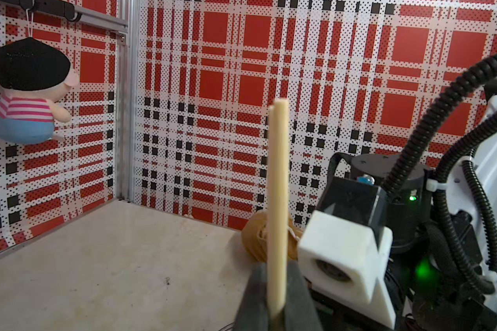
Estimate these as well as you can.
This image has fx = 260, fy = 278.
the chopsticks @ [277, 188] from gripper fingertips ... 44 millimeters.
